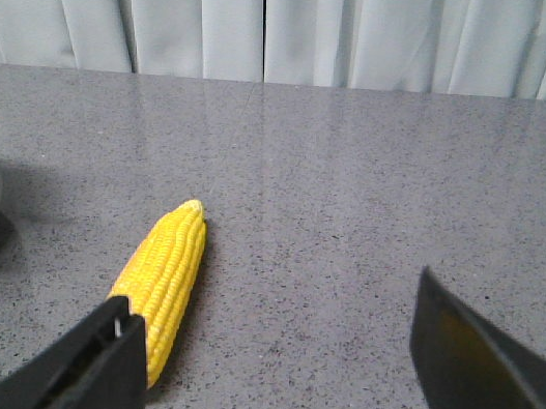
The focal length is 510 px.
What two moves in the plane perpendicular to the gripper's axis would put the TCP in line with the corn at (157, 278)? 7.5 cm to the left / 10.0 cm down
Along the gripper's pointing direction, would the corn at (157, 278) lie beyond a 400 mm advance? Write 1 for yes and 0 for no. 0
